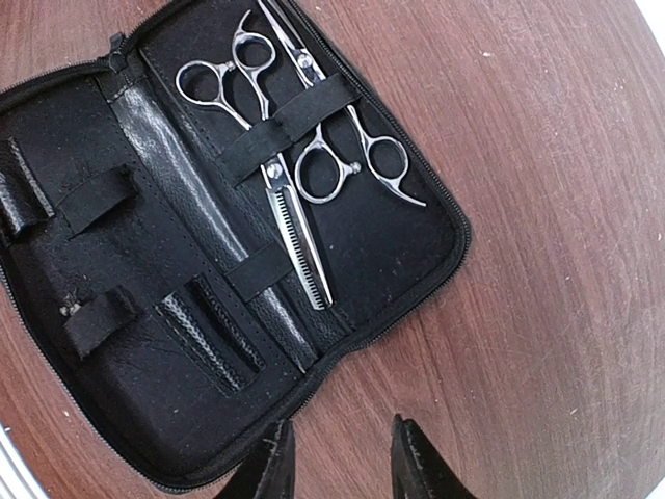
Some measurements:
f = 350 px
In the end effector's own frame, reaching the black case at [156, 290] takes a move of 86 mm left, 9 mm up and 65 mm forward.
In image space, the end effector points at the black elastic strap at [315, 104] after moving up.
The sideways correction needed to align the end effector with the scissors at [281, 187] is 29 mm left.
The along-axis distance from the fingertips to the scissors at [281, 187] works out to 100 mm.
Moving straight along its axis, the tool tip reaches the level of the black elastic strap at [315, 104] after 119 mm.
I need to move sideways to line up with the black elastic strap at [315, 104], and the move is 13 mm left.
